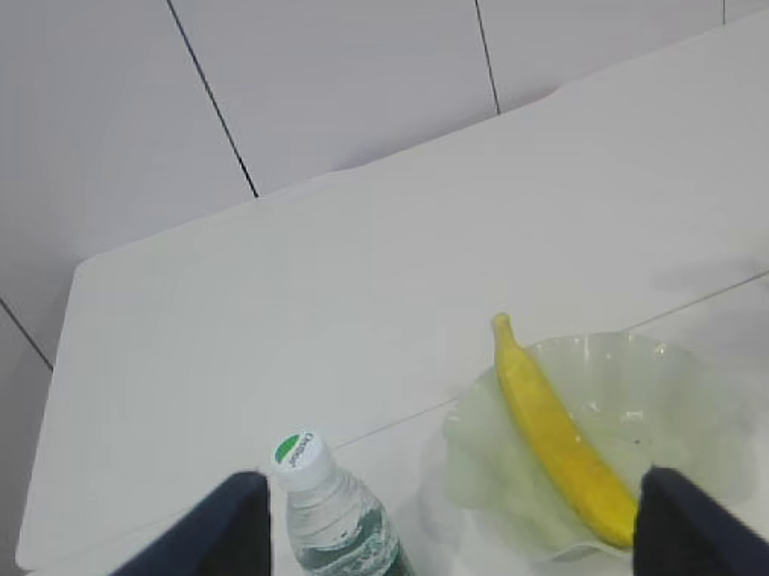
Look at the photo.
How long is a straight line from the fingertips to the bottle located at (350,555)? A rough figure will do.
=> It measures 33 cm.
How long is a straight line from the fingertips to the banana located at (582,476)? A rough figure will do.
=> It measures 42 cm.
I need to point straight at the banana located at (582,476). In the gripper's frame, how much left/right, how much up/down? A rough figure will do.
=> The alignment correction needed for the banana located at (582,476) in the gripper's frame is 10 cm to the right and 21 cm down.
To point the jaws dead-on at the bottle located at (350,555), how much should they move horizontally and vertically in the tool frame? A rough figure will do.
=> Move 5 cm to the left and 20 cm down.
